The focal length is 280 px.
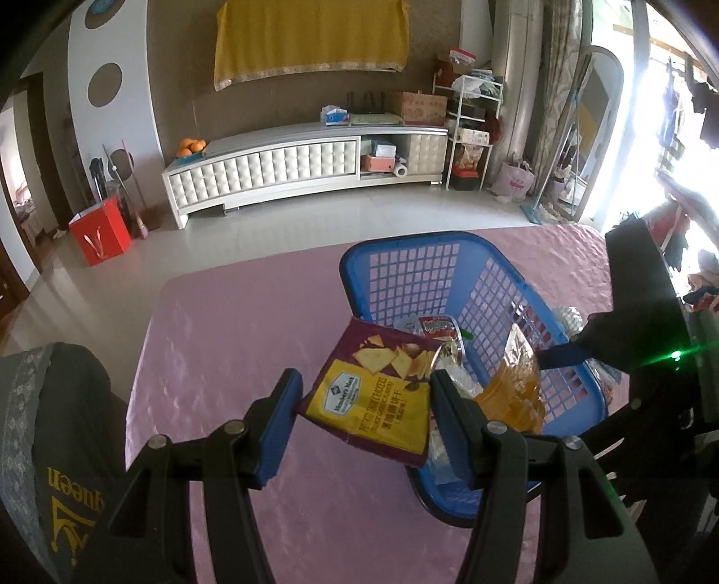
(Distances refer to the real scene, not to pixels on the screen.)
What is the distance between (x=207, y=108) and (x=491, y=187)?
6.296 ft

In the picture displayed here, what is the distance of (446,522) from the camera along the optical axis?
0.360ft

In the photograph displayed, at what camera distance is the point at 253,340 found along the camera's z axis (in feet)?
1.088

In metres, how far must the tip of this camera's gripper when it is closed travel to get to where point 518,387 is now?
0.104

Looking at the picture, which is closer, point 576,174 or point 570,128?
point 570,128

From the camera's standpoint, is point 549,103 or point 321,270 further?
point 549,103

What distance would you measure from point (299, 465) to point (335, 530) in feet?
0.250

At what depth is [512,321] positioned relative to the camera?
25.9 centimetres

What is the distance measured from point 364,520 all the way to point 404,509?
39 mm

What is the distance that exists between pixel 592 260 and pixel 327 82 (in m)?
1.614

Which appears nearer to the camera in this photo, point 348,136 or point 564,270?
point 564,270

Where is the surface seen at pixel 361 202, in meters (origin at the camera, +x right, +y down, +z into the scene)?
(-0.016, -0.546, 1.472)

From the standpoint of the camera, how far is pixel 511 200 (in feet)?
5.278

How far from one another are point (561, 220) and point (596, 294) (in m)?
1.499

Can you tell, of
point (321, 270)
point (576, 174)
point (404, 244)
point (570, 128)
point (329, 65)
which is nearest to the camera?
point (404, 244)

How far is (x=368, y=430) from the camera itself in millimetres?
93

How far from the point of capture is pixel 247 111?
124.5 centimetres

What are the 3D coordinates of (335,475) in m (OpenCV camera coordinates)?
(-0.027, 0.169, 0.226)

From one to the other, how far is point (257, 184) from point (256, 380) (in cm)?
133.1

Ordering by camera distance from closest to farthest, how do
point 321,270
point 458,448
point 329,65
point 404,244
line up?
point 458,448 → point 404,244 → point 321,270 → point 329,65

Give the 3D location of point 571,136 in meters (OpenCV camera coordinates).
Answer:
(1.820, -1.439, 1.569)

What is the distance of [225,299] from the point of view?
0.379 metres

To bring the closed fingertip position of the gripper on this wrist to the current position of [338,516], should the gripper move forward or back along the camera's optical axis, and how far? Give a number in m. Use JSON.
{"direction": "forward", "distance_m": 0.067}

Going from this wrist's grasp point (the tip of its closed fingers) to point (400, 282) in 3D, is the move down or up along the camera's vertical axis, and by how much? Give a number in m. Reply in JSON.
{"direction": "up", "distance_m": 0.055}

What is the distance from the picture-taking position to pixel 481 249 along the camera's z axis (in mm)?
287

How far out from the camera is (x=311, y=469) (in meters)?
0.229

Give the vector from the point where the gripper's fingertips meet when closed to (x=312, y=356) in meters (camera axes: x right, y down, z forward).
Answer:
(-0.061, 0.032, 0.191)
